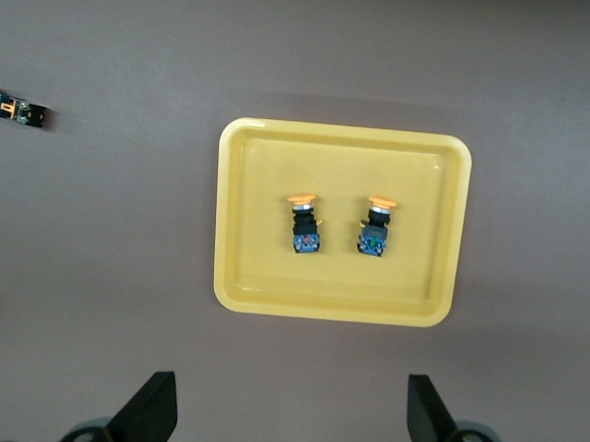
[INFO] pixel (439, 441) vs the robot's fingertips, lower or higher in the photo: lower
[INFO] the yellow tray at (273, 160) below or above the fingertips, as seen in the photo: above
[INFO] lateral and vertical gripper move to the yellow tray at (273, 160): 5.3 cm left and 12.6 cm up
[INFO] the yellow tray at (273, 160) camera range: 54.6 cm
